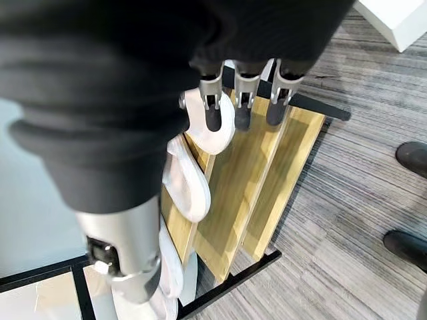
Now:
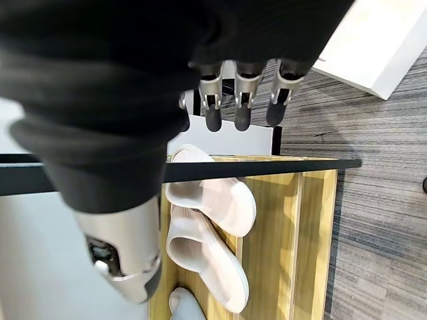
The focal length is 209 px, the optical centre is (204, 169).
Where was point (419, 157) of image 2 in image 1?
[405, 122]
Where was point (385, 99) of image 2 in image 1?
[401, 51]
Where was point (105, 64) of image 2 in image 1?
on the gripper
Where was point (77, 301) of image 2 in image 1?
[39, 190]
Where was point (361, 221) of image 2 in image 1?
[327, 172]
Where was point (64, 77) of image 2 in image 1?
on the gripper
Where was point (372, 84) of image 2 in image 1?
[395, 26]
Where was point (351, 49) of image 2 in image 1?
out of view
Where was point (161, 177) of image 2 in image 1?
on the gripper
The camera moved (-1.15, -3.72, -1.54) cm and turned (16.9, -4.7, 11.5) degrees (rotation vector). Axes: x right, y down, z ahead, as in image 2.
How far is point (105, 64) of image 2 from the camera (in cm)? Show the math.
Match in image 1: it moves with the camera, so can't triangulate
Estimated depth ≈ 4.0 cm
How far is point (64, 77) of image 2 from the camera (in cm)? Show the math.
Match in image 1: it moves with the camera, so can't triangulate
Estimated depth ≈ 3.9 cm
